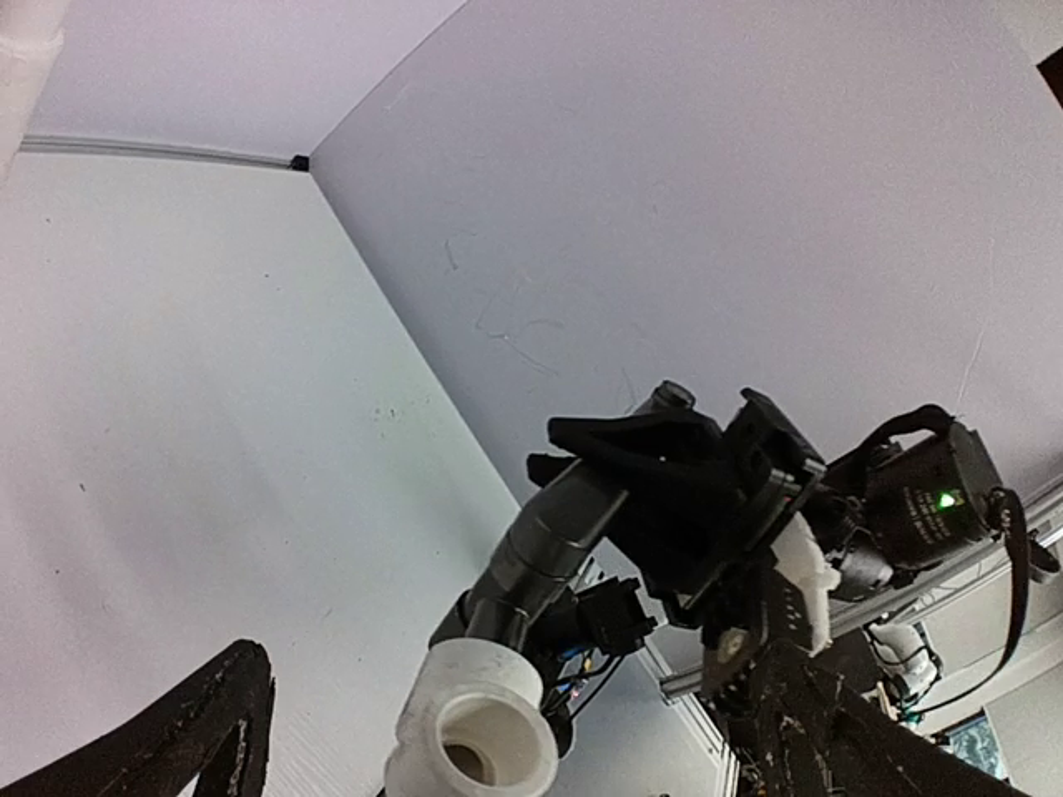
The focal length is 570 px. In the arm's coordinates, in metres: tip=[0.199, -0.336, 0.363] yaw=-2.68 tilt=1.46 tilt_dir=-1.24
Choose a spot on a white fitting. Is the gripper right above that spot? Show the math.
White fitting: at (474, 738)
Spot straight below the gripper: (92, 770)
Offset right in the image ≈ 0.028 m
Offset up in the image ≈ 0.004 m
Image right, in the arm's axes = (cos(yaw), sin(yaw)) = (cos(-2.68), sin(-2.68)) = (-0.895, -0.445)
Image up, in the arm's axes = (-sin(yaw), cos(yaw)) = (0.445, -0.895)
Move = offset right × image right + offset up × image up = 0.028 × (-0.895, -0.445) + 0.004 × (0.445, -0.895) = (-0.023, -0.016) m
New position = tip + move = (0.199, -0.336) + (-0.023, -0.016) = (0.176, -0.352) m
Length of the move = √((-0.023)² + (-0.016)²) = 0.028 m
Lined up (within 0.02 m)? 0.028 ≥ 0.02, so no
